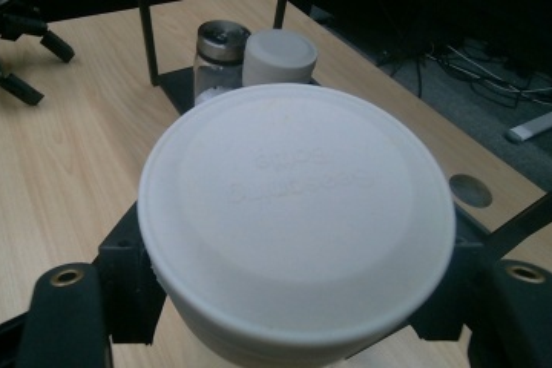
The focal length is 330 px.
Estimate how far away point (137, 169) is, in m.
0.353
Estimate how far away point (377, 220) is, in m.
0.067
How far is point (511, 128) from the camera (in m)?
1.523
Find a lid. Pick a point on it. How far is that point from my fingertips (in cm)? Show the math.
Where the fingertips would meet: pixel (268, 203), depth ≈ 11.2 cm
Lid: pixel (296, 204), depth ≈ 6.8 cm
Ahead = object depth - fingertip depth = 6.8 - 11.2 = -4.4 cm
Right of the fingertips ≈ 0.2 cm
Down from the fingertips ≈ -0.2 cm
Distance = sqrt(ahead^2 + right^2 + down^2) = sqrt((-4.4)^2 + 0.2^2 + (-0.2)^2) = 4.4 cm
